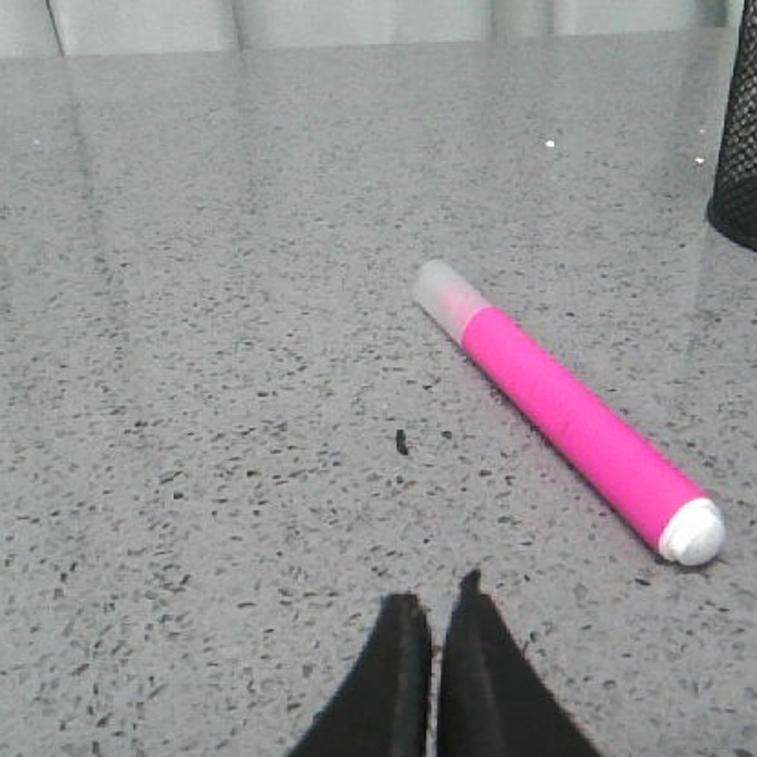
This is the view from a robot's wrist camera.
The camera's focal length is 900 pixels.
I'd like to know the width of the pink pen at (569, 408).
0.016 meters.

Is the pink pen at (569, 408) farther from the camera than the speckled table at (128, 366), or is it the other way around?
The speckled table.

